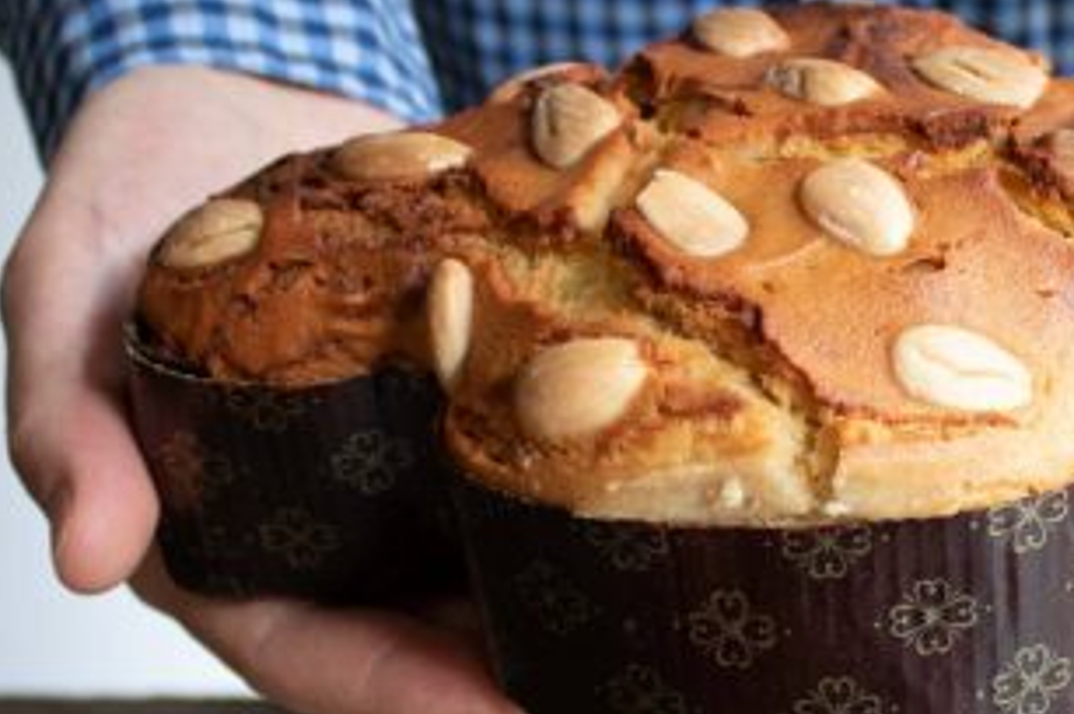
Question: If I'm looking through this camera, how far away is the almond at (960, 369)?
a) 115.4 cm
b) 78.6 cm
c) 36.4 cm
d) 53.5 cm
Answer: d) 53.5 cm

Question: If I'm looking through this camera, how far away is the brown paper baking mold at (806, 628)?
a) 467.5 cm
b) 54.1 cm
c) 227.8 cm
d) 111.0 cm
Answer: b) 54.1 cm

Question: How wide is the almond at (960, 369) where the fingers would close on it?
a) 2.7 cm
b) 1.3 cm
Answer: b) 1.3 cm

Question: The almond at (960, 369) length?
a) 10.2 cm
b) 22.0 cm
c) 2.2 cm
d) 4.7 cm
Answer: c) 2.2 cm

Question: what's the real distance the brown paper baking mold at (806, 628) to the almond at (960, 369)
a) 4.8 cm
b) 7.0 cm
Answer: a) 4.8 cm

